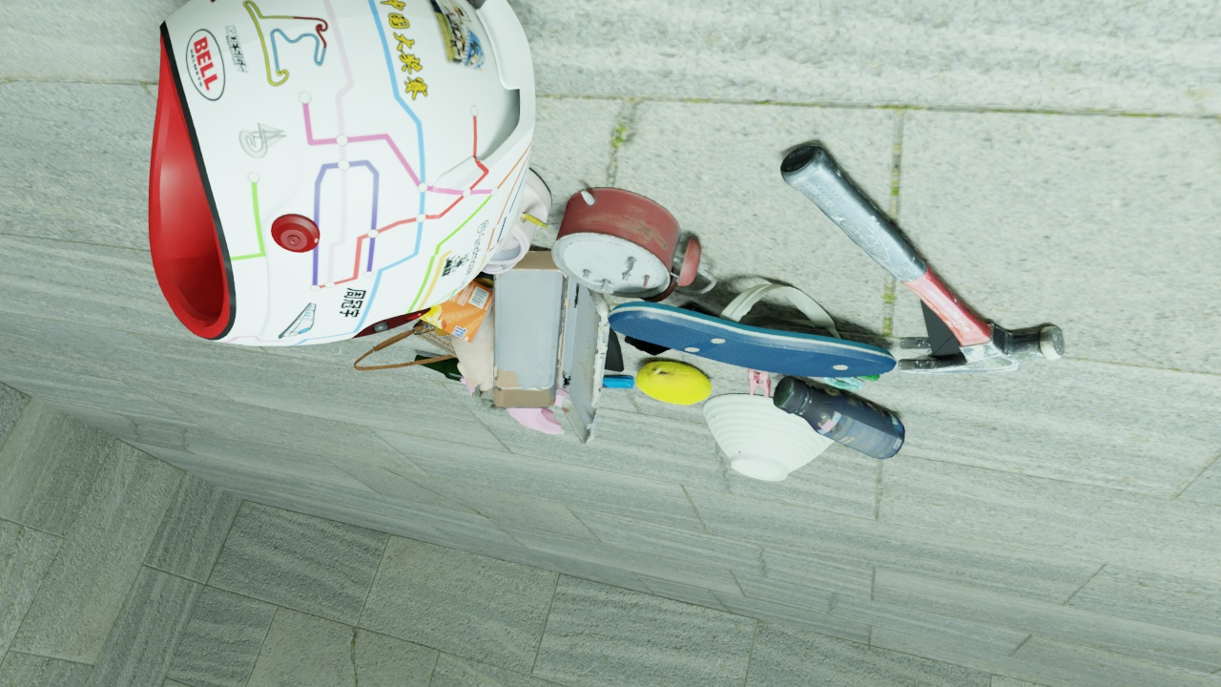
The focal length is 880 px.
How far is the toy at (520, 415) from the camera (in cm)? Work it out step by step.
Opposite edges: (461, 381), (566, 394)
Physical size ≈ 14.2 cm
Size in pixels = √((566 - 461)² + (394 - 381)²) = 106 px
Distance = focal length × physical size / size in pixels = 880 × 14.2 / 106 = 117.9 cm
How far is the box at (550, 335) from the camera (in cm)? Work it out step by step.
Opposite edges: (531, 251), (585, 441)
Physical size ≈ 20.9 cm
Size in pixels = √((585 - 531)² + (441 - 251)²) = 198 px
Distance = focal length × physical size / size in pixels = 880 × 20.9 / 198 = 92.9 cm
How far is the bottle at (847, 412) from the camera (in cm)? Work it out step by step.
Opposite edges: (775, 386), (902, 443)
Physical size ≈ 16.0 cm
Size in pixels = √((902 - 775)² + (443 - 386)²) = 139 px
Distance = focal length × physical size / size in pixels = 880 × 16.0 / 139 = 101.3 cm
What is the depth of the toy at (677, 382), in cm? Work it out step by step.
Opposite edges: (637, 374), (711, 390)
Physical size ≈ 9.3 cm
Size in pixels = √((711 - 637)² + (390 - 374)²) = 76 px
Distance = focal length × physical size / size in pixels = 880 × 9.3 / 76 = 107.7 cm
